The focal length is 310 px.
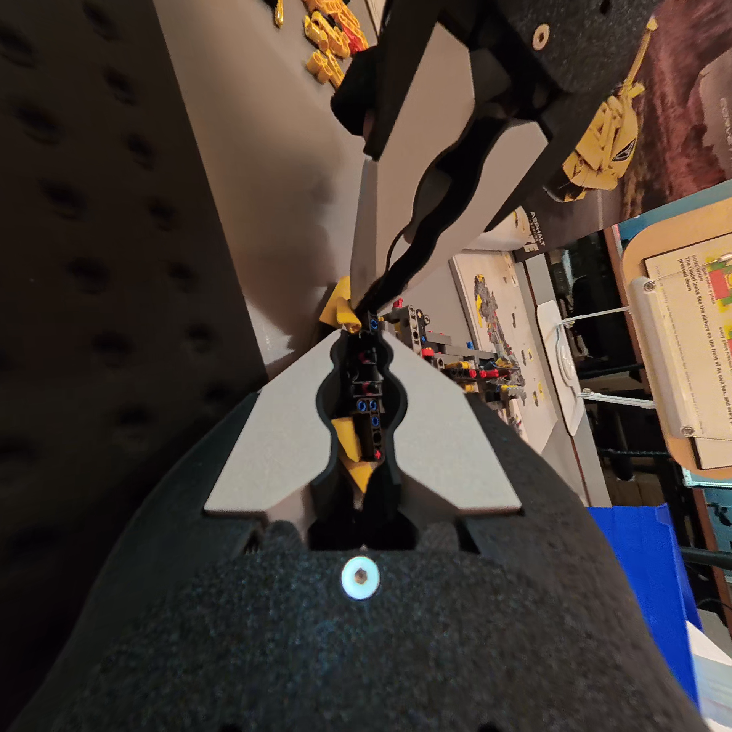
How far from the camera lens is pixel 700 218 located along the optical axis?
1.238 ft

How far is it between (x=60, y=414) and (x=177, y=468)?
0.034m

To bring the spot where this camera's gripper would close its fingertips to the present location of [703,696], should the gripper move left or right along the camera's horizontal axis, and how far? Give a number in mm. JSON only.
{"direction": "right", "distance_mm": 251}

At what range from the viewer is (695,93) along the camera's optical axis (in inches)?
12.30

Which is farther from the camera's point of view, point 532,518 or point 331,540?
point 331,540

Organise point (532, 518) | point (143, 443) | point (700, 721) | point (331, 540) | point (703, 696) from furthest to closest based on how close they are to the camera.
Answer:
point (703, 696) > point (331, 540) > point (143, 443) > point (532, 518) > point (700, 721)

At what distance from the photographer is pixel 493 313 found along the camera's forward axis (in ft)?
1.137

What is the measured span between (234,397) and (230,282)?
0.148 ft

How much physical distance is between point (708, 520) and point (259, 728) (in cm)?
212.0

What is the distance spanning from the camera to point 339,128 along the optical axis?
0.706 feet

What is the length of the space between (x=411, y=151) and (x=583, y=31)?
66 millimetres

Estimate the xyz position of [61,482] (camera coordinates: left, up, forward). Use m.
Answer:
(0.074, -0.028, 0.074)

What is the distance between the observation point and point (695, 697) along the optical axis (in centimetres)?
22.2

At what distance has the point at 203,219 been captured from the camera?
11.5 centimetres

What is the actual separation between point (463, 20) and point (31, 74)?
12.6 centimetres

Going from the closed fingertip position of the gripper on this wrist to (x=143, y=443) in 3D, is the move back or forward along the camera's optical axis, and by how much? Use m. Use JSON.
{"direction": "back", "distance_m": 0.065}

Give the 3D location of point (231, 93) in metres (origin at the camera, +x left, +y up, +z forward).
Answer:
(0.068, 0.139, 0.156)

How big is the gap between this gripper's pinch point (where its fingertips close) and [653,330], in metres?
0.441

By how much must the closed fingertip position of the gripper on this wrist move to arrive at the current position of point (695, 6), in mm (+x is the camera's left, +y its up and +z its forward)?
(-314, 326, 139)

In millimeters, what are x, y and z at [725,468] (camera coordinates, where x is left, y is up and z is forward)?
(-460, -132, 393)

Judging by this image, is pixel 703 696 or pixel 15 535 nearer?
pixel 15 535

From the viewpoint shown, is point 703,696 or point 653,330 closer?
point 703,696

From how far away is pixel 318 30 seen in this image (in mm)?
206

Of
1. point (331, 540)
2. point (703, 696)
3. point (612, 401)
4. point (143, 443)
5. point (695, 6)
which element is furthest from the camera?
point (612, 401)

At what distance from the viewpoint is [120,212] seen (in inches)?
3.72

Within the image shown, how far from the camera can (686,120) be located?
0.323 meters

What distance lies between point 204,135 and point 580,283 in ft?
8.004
